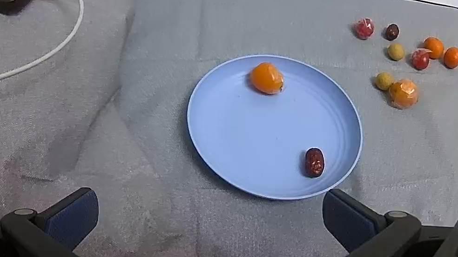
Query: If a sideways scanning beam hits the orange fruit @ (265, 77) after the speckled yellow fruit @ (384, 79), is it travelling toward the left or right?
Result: Left
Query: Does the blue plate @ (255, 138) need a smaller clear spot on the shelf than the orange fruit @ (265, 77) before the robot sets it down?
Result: No
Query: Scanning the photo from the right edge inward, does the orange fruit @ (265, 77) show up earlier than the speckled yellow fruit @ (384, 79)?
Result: No
